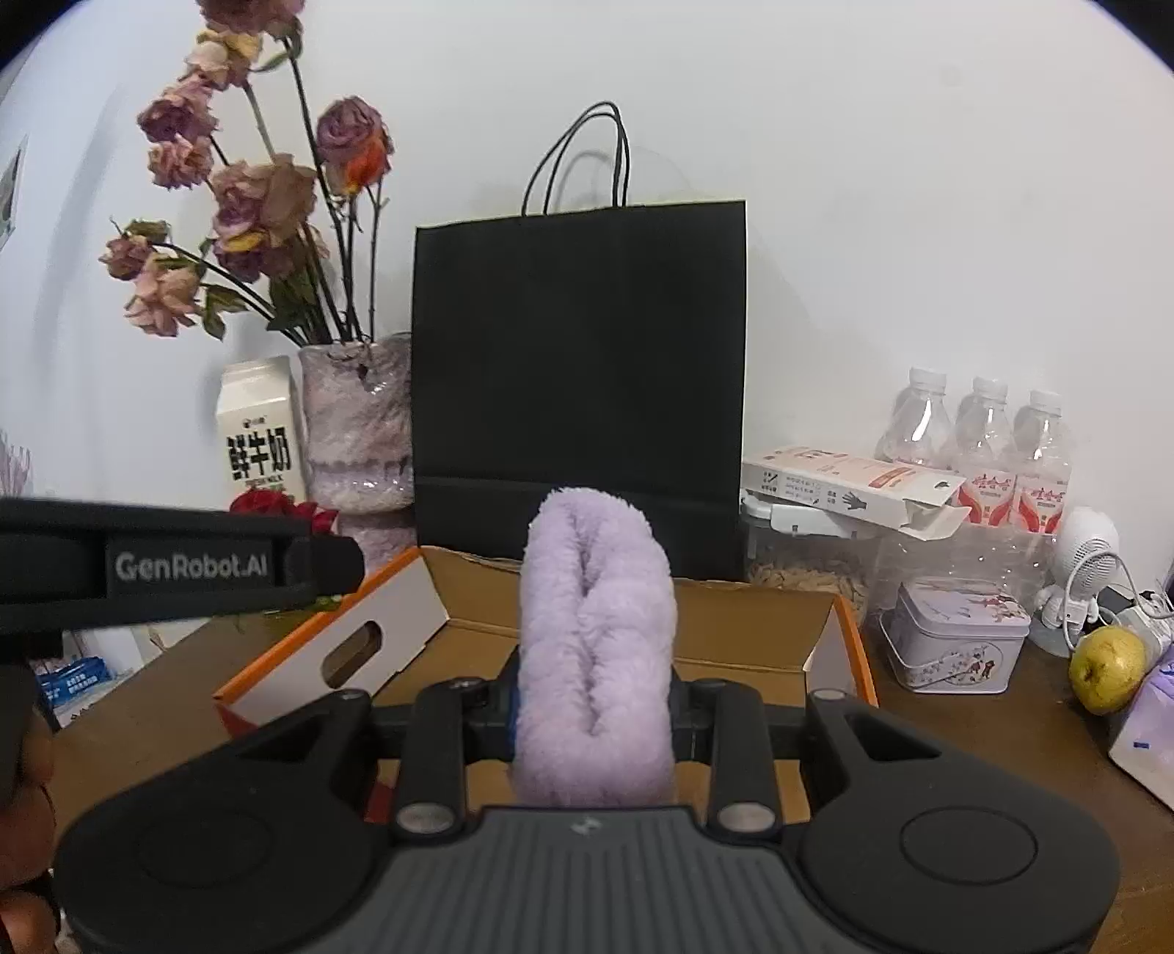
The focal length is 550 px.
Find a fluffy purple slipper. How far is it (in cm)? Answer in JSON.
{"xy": [596, 646], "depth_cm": 10.5}
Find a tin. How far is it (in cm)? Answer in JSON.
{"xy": [954, 632], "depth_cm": 31.5}
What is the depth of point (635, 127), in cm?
37.4
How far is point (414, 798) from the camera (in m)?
0.06
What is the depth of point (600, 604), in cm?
11.2
